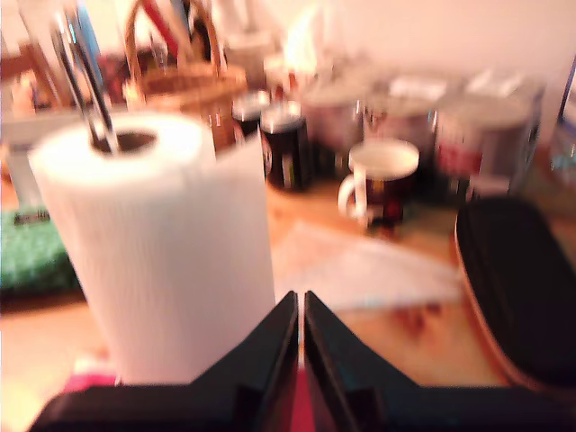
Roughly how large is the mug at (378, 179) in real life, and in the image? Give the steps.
Physical size ≈ 11.2 cm
Opposite edges: (366, 220), (390, 139)
Size in pixels = √((390 - 366)² + (220 - 139)²) = 84 px
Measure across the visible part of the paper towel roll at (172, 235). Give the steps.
Physical size ≈ 11.5 cm
Opposite edges: (79, 276), (264, 196)
Size in pixels = √((264 - 79)² + (276 - 196)²) = 202 px
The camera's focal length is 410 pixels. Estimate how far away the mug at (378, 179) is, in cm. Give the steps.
Depth = focal length × physical size / size in pixels = 410 × 11.2 / 84 = 54.7 cm
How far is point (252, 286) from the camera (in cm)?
26.5
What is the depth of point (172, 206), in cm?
20.3
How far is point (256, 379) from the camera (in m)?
0.079
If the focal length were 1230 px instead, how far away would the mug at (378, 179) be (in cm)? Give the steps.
Depth = focal length × physical size / size in pixels = 1230 × 11.2 / 84 = 164.0 cm
